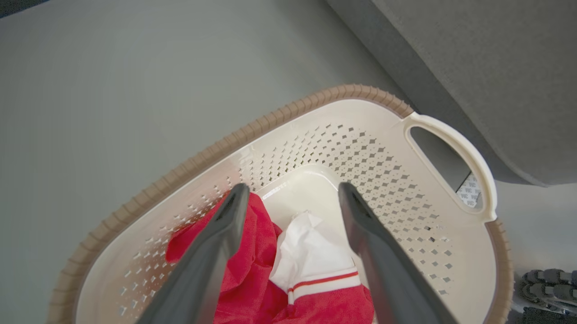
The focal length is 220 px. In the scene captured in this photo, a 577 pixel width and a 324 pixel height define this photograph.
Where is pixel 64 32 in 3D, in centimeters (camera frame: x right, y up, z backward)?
(-32.6, 20.5, -29.6)

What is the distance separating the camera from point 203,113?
319mm

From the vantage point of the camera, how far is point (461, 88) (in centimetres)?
24.9

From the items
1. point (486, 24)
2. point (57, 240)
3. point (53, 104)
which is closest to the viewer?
point (486, 24)

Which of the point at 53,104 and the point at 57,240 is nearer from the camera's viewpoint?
the point at 57,240

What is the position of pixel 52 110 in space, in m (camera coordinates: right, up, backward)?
(-0.307, 0.082, -0.269)

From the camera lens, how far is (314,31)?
36.3cm

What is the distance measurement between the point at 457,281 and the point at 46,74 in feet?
1.784

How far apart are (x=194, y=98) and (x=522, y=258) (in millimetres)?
601

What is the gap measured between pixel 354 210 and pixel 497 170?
328 mm

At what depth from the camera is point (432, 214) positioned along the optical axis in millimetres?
218

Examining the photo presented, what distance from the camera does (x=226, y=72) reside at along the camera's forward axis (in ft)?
1.127

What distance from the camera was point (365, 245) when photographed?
3.00 inches

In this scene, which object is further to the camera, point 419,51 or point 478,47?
point 419,51

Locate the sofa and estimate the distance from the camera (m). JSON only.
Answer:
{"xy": [473, 67], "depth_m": 0.228}

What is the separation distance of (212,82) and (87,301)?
0.982 feet

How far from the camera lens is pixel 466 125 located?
27.2 centimetres

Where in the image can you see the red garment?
[252,269]

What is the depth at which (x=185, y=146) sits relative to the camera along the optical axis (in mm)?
301
